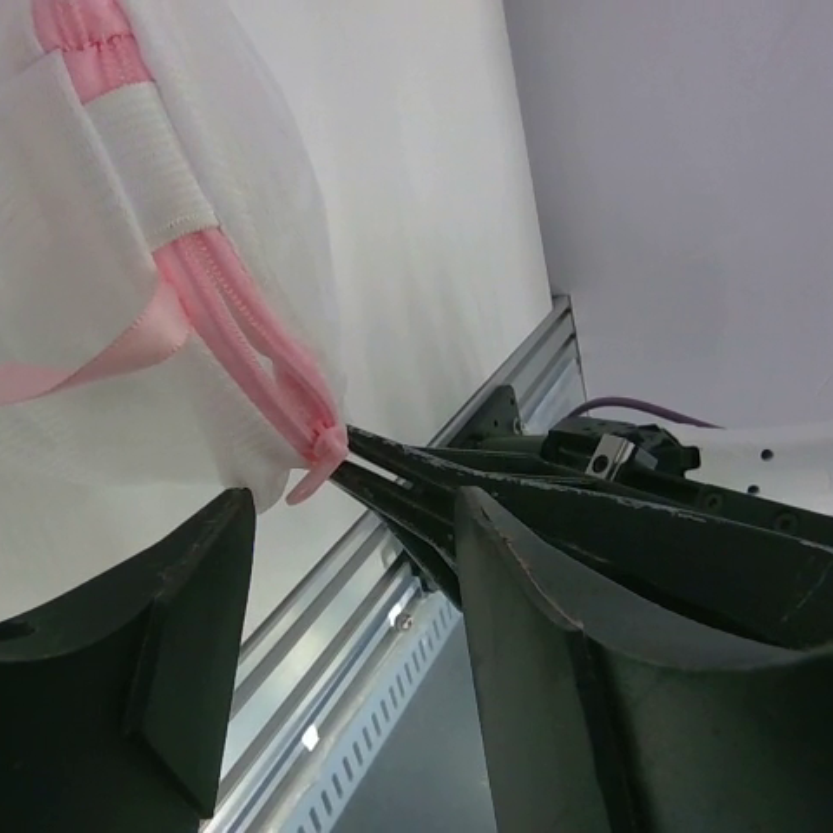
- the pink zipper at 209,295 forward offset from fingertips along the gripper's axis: 0.5 inches
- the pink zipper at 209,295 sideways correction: Left by 1.0 inches
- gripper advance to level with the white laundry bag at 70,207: 0.8 inches
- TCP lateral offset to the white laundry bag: Left by 1.9 inches
